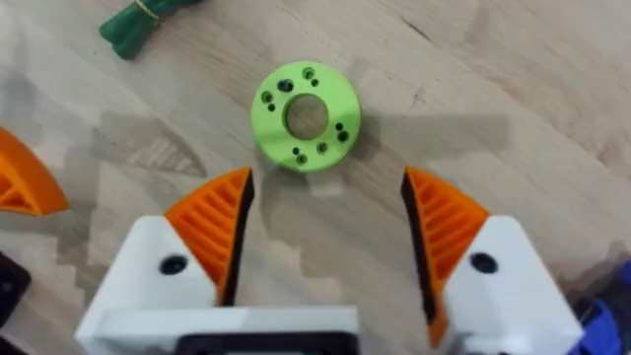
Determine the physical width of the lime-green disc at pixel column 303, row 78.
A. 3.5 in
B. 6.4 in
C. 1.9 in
A
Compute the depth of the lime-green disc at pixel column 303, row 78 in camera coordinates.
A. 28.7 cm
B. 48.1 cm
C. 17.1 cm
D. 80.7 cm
A
